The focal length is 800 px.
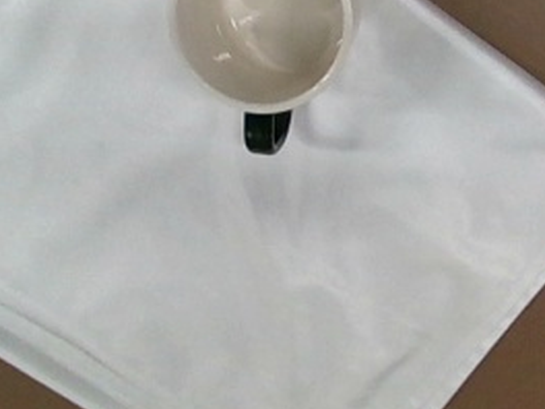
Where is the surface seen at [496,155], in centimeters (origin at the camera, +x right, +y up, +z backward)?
(13.8, 3.0, -47.9)

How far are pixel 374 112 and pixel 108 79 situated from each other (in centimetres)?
16.8

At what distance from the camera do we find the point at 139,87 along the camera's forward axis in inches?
20.34

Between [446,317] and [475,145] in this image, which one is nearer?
[475,145]

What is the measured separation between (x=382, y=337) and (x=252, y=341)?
87 millimetres

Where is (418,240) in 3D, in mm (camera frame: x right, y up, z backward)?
(93, -23, -506)

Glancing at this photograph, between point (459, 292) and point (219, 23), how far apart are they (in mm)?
226

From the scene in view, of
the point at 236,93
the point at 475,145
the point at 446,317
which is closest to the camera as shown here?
the point at 236,93

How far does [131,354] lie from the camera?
57.3 centimetres

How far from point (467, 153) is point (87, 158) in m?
0.242

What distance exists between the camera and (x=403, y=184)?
0.498m

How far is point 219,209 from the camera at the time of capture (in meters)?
0.529

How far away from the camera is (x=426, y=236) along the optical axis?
504mm

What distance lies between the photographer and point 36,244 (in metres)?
0.563

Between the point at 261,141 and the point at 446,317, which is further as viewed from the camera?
the point at 446,317

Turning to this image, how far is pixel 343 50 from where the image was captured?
449mm

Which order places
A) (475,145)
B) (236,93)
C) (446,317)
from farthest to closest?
1. (446,317)
2. (475,145)
3. (236,93)

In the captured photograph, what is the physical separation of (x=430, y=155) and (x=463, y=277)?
0.083 meters

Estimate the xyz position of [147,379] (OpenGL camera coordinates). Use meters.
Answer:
(-0.082, -0.118, -0.576)

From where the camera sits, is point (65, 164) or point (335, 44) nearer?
point (335, 44)

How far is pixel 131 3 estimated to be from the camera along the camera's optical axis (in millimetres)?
502

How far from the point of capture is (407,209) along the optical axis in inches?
19.75

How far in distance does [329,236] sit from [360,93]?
0.312 feet
